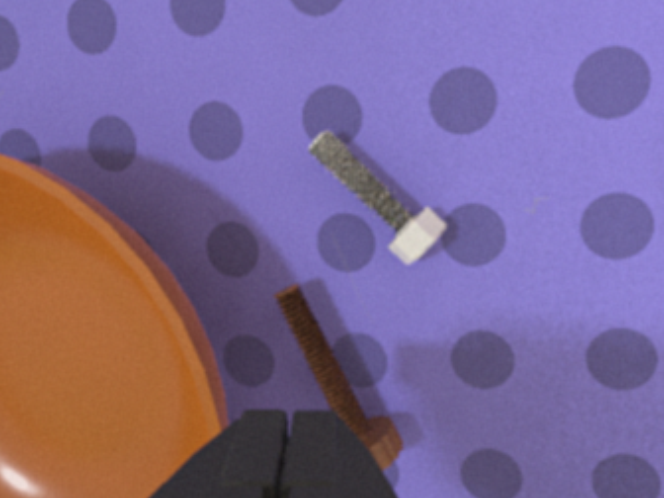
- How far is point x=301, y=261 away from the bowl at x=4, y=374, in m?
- About 0.111 m.
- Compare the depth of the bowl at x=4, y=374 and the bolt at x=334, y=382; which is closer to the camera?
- The bolt is closer to the camera.
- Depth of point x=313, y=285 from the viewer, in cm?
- 15.0 cm or so.
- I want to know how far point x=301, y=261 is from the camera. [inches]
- That's 5.9 in.
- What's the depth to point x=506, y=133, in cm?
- 12.7 cm, roughly.
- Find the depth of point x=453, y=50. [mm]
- Somewhere near 127 mm.
